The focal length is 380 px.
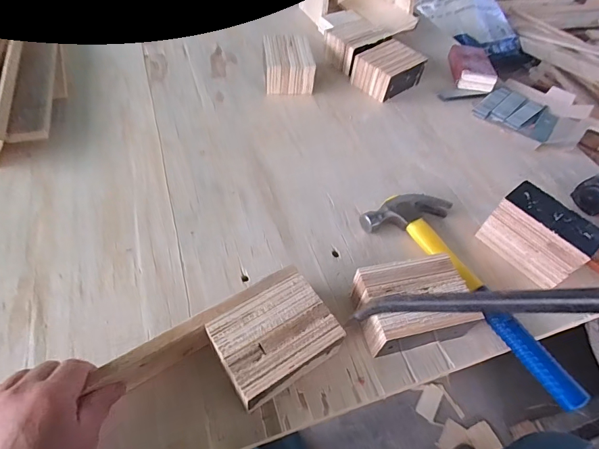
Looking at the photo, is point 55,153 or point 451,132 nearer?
point 55,153

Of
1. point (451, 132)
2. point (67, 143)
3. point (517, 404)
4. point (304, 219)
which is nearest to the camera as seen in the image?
point (304, 219)

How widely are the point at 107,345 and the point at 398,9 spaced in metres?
0.951

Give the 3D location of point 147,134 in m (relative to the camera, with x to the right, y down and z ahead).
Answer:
(-0.263, -0.155, 0.665)

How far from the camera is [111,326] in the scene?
45.0cm

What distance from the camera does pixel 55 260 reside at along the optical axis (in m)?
0.497

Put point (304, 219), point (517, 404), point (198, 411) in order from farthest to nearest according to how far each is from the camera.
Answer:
point (517, 404), point (304, 219), point (198, 411)

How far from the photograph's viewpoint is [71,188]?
580 millimetres

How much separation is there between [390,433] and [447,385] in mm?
213

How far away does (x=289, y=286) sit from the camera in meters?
0.430

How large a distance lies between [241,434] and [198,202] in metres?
0.323

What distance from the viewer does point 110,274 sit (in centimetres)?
49.2

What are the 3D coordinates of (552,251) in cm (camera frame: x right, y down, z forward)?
(32.3, 3.5, 48.9)

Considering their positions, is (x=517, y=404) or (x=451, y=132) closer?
(x=451, y=132)

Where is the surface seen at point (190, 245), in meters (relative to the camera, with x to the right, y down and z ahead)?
(-0.151, 0.028, 0.529)

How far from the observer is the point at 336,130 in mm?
701

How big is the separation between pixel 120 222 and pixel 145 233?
0.137 feet

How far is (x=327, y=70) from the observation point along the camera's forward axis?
2.689ft

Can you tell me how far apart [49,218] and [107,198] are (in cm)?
7.8

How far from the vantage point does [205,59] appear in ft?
2.708

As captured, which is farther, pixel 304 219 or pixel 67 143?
pixel 67 143

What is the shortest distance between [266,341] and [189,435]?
0.124 meters

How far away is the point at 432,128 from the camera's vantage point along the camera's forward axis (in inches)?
28.78
